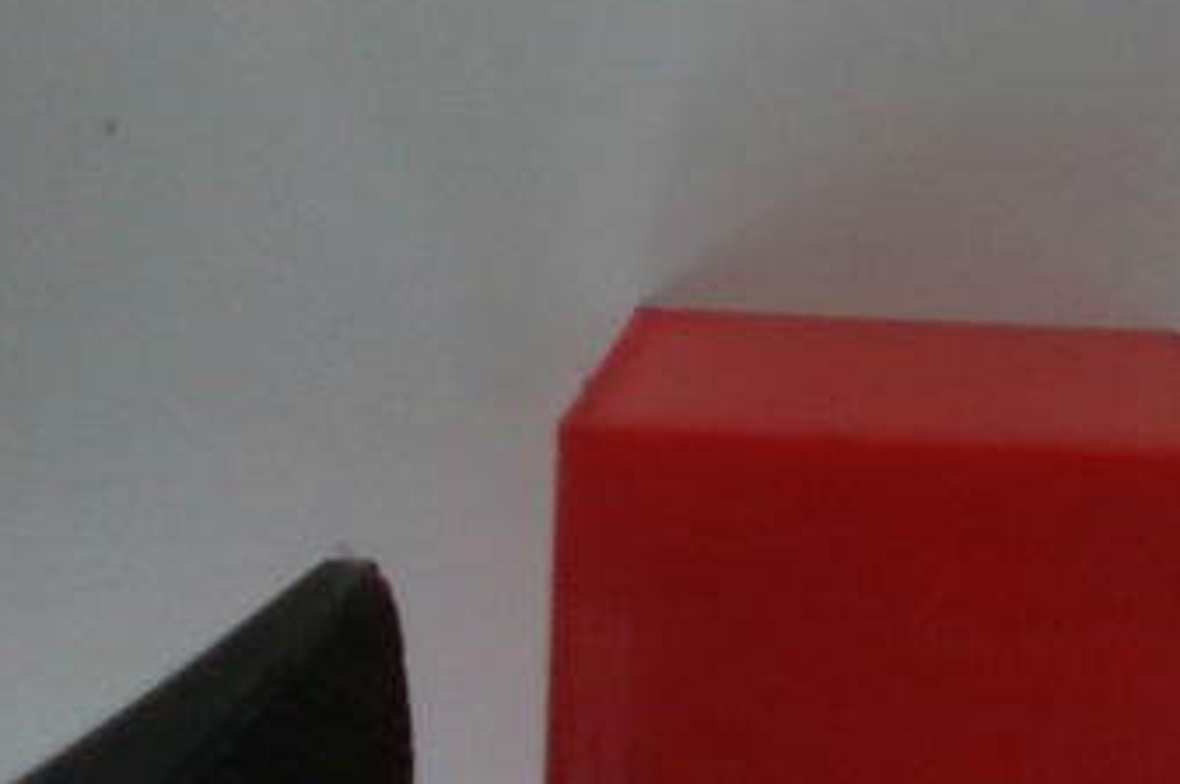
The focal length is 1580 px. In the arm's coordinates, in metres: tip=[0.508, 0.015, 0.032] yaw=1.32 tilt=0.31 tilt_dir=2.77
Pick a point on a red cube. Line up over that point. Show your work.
Red cube: at (950, 603)
Going straight down, the gripper lands at: (876, 704)
Offset right in the picture ≈ 0.003 m
Offset up in the picture ≈ 0.014 m
Picture right, in the arm's axes = (cos(yaw), sin(yaw)) = (cos(1.32), sin(1.32)) = (0.248, 0.969)
Picture up, in the arm's axes = (-sin(yaw), cos(yaw)) = (-0.969, 0.248)
Move = offset right * picture right + offset up * picture up = 0.003 * (0.248, 0.969) + 0.014 * (-0.969, 0.248) = (-0.013, 0.006) m
New position = tip + move = (0.508, 0.015) + (-0.013, 0.006) = (0.495, 0.021) m
Length of the move = sqrt((-0.013)^2 + 0.006^2) = 0.014 m
Lined up to begin with (within 0.02 m)? 0.014 < 0.02, so yes
